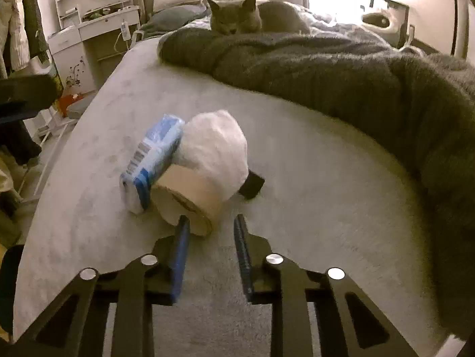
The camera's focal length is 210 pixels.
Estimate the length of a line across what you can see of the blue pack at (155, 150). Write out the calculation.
Real size ≈ 8.1 cm
Edges: (126, 205), (174, 115)
Size in pixels = √((174 - 126)² + (205 - 115)²) = 102 px
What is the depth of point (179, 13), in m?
0.952
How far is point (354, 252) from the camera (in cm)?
11.7
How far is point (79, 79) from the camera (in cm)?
132.7
